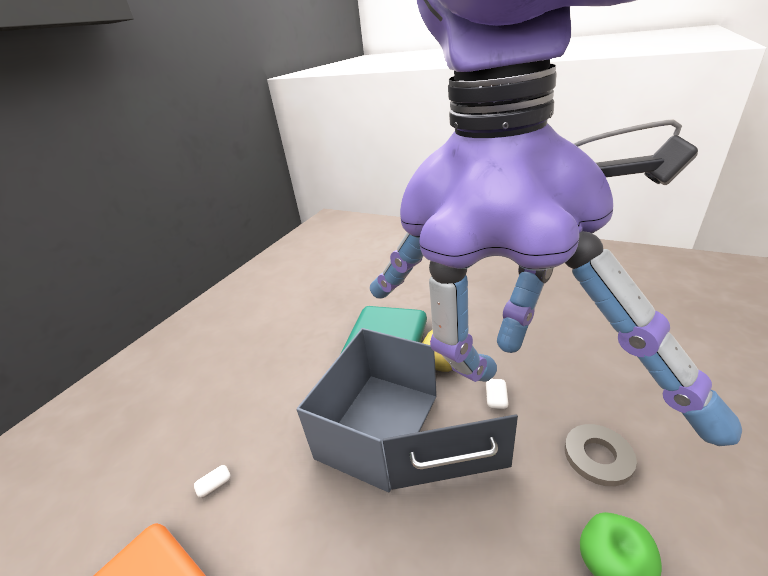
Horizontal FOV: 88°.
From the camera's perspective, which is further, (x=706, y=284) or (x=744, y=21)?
(x=744, y=21)

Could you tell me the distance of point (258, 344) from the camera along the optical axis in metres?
0.652

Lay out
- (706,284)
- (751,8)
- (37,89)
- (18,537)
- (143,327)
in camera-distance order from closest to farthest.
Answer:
(18,537) < (706,284) < (37,89) < (143,327) < (751,8)

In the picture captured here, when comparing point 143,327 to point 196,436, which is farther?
point 143,327

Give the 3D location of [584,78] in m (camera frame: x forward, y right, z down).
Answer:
(0.890, 0.447, -0.467)

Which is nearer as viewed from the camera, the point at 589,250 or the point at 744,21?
the point at 589,250

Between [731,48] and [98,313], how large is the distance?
1.452m

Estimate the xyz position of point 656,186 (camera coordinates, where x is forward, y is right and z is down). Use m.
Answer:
(0.938, 0.641, -0.239)

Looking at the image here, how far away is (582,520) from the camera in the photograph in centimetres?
38.3

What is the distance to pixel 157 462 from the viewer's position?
486 millimetres

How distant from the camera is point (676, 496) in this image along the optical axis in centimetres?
39.2

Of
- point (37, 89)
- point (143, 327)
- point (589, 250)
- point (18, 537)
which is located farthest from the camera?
point (143, 327)

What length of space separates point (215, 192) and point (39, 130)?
1.403ft

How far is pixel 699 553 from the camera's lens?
1.150ft

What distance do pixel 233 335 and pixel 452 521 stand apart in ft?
1.497

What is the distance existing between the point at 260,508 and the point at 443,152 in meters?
0.402

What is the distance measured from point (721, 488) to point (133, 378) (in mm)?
755

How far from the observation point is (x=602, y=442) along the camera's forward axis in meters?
0.442

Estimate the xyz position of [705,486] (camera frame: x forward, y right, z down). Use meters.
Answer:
(0.396, 0.320, 0.197)

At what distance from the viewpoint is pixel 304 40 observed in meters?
1.380

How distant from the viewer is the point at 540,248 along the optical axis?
214 mm

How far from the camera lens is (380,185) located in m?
1.284

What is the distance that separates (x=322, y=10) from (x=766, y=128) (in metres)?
1.523
